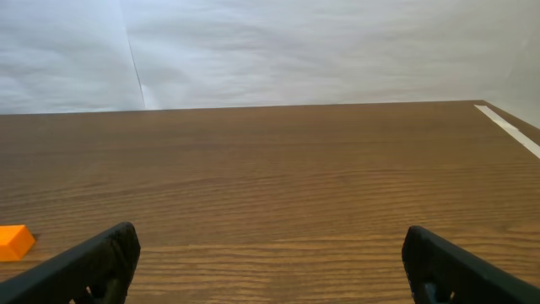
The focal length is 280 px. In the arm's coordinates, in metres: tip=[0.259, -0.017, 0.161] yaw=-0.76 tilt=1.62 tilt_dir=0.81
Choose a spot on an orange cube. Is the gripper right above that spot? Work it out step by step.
Orange cube: pixel (15, 241)
Going straight down, the gripper lands: below the image
Offset right in the image ≈ -0.276 m
Offset up in the image ≈ 0.110 m
Image right, in the arm's axes = (cos(yaw), sin(yaw)) = (cos(-0.76), sin(-0.76)) = (0.725, -0.689)
Image up, in the arm's axes = (-sin(yaw), cos(yaw)) = (0.689, 0.725)
Move = offset right × image right + offset up × image up = -0.276 × (0.725, -0.689) + 0.110 × (0.689, 0.725) = (-0.124, 0.270) m
Goal = tip + move = (0.259, -0.017) + (-0.124, 0.270) = (0.135, 0.253) m
Distance to move = √((-0.124)² + 0.270²) = 0.297 m
Lined up (within 0.02 m)? 0.297 ≥ 0.02, so no
